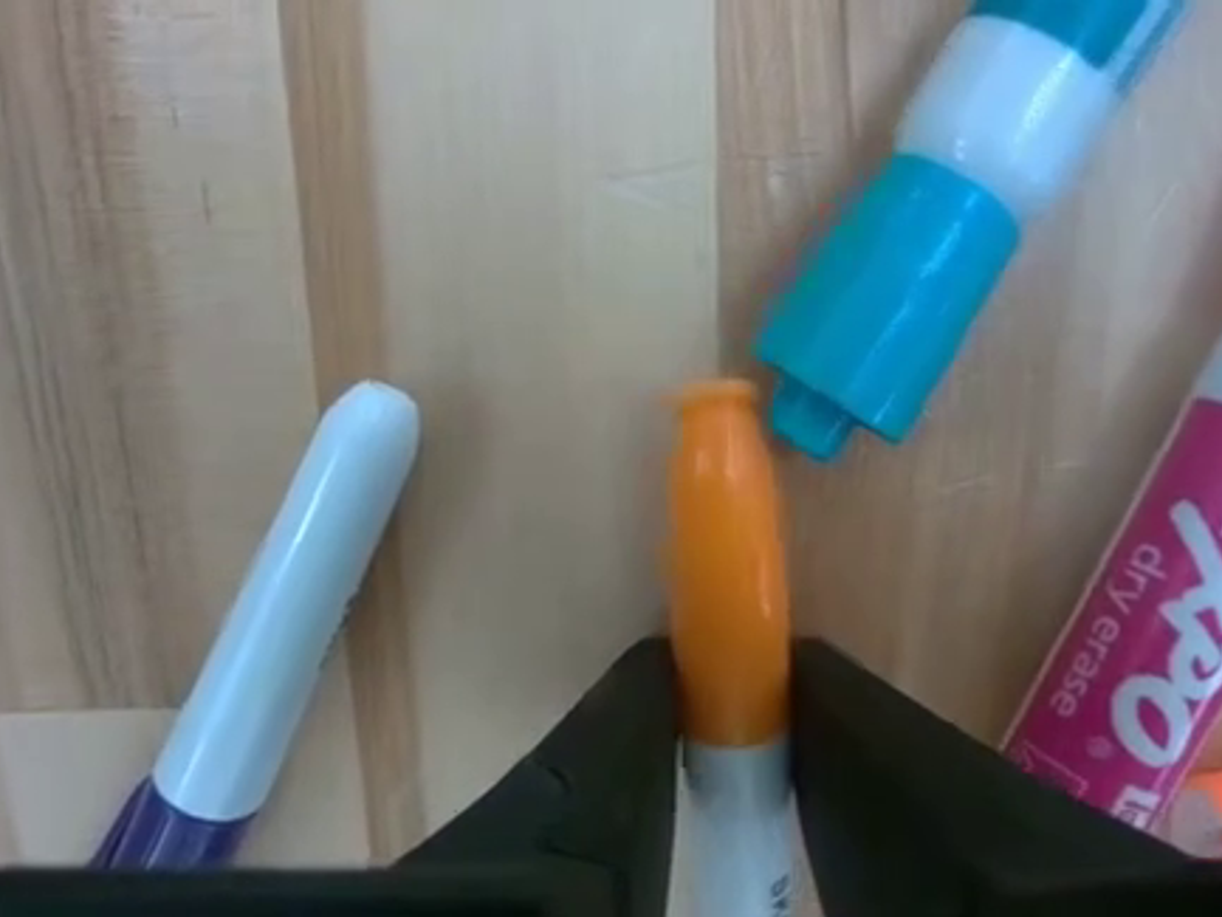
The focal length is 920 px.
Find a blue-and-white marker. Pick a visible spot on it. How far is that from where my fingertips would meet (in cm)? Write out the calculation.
Where the fingertips would meet: at (730, 669), depth ≈ 10.9 cm
Blue-and-white marker: at (1042, 60), depth ≈ 6.7 cm
Ahead = object depth − fingertip depth = 6.7 − 10.9 = -4.2 cm
Right of the fingertips ≈ 1.9 cm
Down from the fingertips ≈ -5.2 cm
Distance = √(ahead² + right² + down²) = √((-4.2)² + 1.9² + (-5.2)²) = 6.9 cm
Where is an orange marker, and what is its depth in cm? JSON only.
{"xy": [729, 577], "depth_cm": 9.0}
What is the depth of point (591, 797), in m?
0.068
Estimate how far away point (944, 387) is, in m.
0.090
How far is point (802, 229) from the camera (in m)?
0.085
